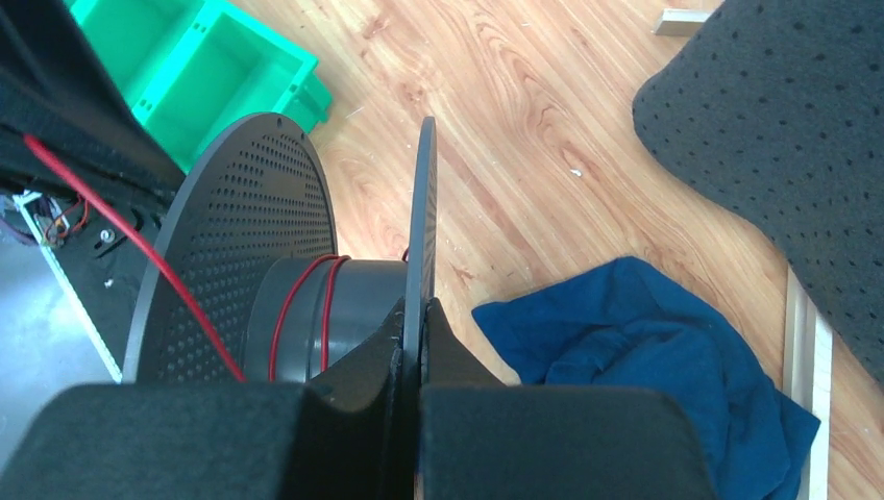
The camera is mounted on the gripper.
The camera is 44.4 cm above the work surface.
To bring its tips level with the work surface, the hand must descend 29.6 cm.
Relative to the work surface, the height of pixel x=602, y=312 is 1.5 cm.
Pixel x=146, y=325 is 35.0 cm above the work surface.
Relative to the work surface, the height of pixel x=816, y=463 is 4.7 cm.
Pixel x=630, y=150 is 0.0 cm above the work surface.
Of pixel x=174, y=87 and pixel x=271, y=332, pixel x=271, y=332 is higher.
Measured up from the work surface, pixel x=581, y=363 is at 3.6 cm.
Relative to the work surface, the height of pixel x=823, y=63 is 20.4 cm.
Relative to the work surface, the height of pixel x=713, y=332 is 4.9 cm.
